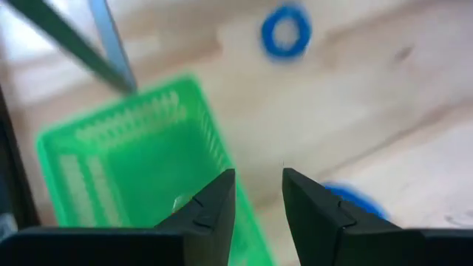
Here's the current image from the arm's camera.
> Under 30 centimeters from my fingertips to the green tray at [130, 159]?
Yes
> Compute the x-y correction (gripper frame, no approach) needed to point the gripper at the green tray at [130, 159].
Left 10.3 centimeters / down 3.4 centimeters
